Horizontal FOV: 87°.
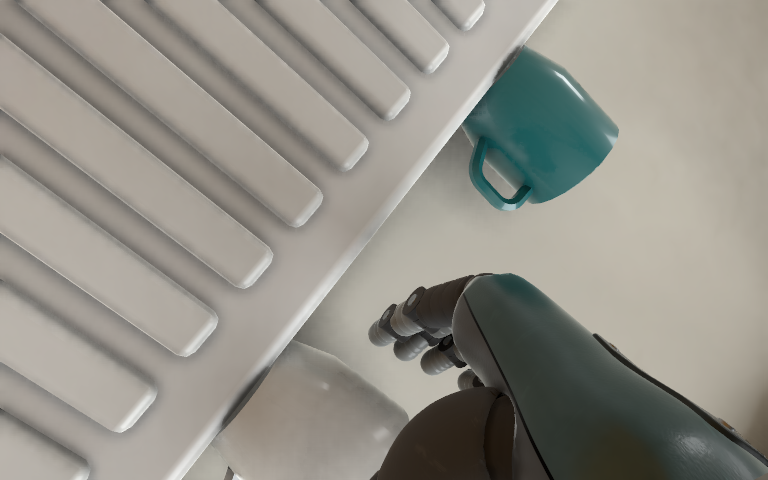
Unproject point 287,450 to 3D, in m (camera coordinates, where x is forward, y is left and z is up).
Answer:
(0.168, 0.040, -0.087)

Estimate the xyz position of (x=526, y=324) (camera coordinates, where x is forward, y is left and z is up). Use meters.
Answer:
(0.104, -0.037, -0.022)

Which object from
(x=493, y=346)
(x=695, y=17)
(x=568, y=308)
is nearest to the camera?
(x=493, y=346)

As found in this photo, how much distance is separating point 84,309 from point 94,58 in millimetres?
99

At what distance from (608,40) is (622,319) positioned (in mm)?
249

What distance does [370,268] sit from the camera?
11.10 inches

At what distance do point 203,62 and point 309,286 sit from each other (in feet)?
0.357

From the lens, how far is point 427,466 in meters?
0.093

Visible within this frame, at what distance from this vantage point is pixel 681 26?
39.6 cm

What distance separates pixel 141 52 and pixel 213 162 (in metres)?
0.051

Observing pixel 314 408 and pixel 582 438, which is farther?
pixel 314 408

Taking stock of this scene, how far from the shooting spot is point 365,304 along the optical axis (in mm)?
279

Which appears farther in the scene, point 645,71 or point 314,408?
point 645,71

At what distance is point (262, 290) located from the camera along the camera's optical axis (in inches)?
7.00

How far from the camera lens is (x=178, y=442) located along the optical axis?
16.4 cm

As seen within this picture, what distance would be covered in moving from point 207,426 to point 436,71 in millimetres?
199

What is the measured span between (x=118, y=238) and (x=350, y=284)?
14.5cm

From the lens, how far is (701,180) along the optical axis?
0.389 m

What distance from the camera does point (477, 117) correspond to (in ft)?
0.781

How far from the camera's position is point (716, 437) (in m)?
0.067

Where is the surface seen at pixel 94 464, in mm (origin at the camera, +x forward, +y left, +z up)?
(155, 111, -86)

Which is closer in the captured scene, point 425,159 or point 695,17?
point 425,159

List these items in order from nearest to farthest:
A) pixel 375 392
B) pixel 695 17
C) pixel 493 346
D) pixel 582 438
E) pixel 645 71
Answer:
pixel 582 438
pixel 493 346
pixel 375 392
pixel 645 71
pixel 695 17
